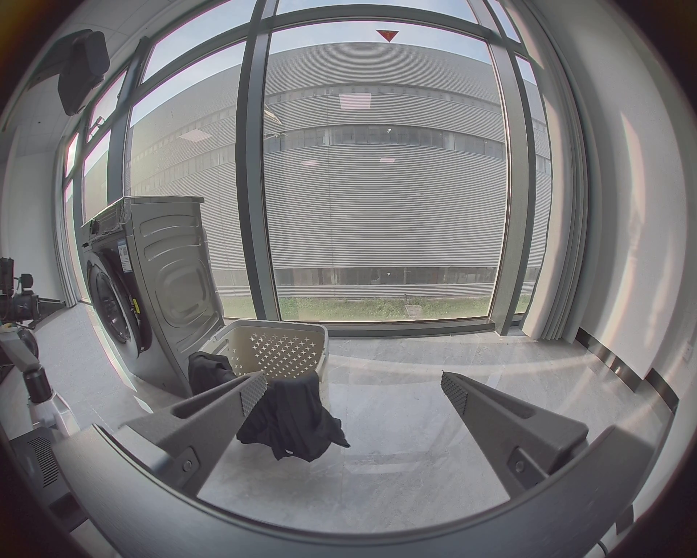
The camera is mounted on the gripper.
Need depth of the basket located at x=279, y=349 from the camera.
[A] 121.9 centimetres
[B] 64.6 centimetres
[B] 64.6 centimetres
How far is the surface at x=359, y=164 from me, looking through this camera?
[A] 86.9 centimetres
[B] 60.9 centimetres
[A] 86.9 centimetres
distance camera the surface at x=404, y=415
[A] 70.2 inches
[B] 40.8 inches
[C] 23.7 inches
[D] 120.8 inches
[C] 23.7 inches
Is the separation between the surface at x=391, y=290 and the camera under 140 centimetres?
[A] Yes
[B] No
[A] Yes
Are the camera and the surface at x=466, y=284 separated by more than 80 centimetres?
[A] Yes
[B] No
[A] Yes
